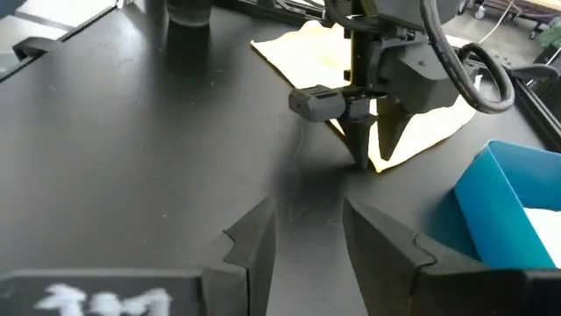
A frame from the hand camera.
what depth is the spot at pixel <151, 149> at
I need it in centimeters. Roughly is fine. That's 28 cm.
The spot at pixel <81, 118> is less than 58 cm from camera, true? Yep
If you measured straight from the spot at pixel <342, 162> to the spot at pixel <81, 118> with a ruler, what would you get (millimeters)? Approximately 280 mm.
